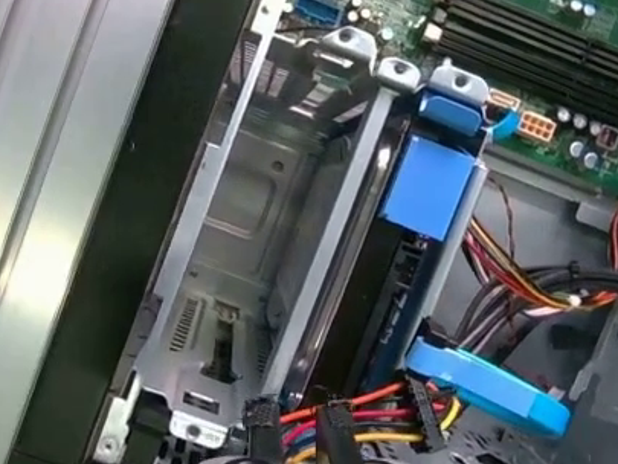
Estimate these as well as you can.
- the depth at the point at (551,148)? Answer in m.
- 0.330 metres
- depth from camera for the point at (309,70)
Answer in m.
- 0.212 metres
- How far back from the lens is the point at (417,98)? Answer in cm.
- 18.2 centimetres
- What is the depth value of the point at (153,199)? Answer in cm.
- 15.6 centimetres
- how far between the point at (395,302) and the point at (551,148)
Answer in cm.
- 18.5 centimetres
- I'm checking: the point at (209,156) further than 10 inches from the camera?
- no
